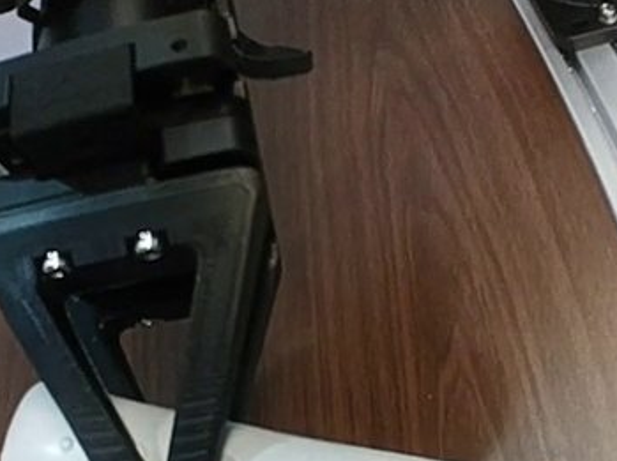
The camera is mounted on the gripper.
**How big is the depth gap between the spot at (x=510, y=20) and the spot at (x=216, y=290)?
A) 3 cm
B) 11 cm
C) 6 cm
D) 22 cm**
D)

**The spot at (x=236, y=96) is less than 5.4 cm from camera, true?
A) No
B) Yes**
A)

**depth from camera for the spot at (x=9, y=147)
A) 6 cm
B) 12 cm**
B)

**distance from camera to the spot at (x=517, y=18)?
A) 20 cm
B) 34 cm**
B)

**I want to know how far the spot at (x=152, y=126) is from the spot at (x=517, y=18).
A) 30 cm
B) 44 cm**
A)

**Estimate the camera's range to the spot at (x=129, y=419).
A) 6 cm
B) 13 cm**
B)

